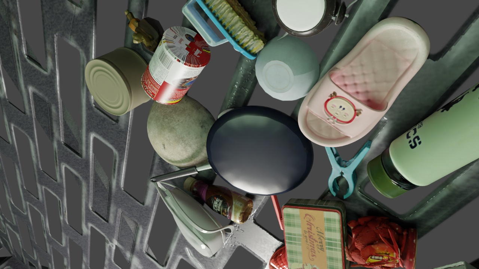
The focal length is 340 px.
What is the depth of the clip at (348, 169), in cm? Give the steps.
Opposite edges: (371, 140), (334, 196)
Actual size across the line of sight ≈ 11.2 cm
Size in the image = sqrt((371 - 334)^2 + (196 - 140)^2) = 67 px
Depth = focal length * actual size / size in the image = 340 * 11.2 / 67 = 56.8 cm
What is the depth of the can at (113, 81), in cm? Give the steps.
Opposite edges: (88, 90), (147, 63)
Actual size across the line of sight ≈ 13.6 cm
Size in the image = sqrt((147 - 88)^2 + (90 - 63)^2) = 65 px
Depth = focal length * actual size / size in the image = 340 * 13.6 / 65 = 71.1 cm
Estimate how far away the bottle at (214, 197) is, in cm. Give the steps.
Opposite edges: (184, 182), (251, 214)
Actual size across the line of sight ≈ 16.6 cm
Size in the image = sqrt((251 - 184)^2 + (214 - 182)^2) = 74 px
Depth = focal length * actual size / size in the image = 340 * 16.6 / 74 = 76.3 cm
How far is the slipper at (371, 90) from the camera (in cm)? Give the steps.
Opposite edges: (420, 26), (311, 141)
Actual size across the line of sight ≈ 22.3 cm
Size in the image = sqrt((420 - 311)^2 + (141 - 26)^2) = 158 px
Depth = focal length * actual size / size in the image = 340 * 22.3 / 158 = 48.0 cm
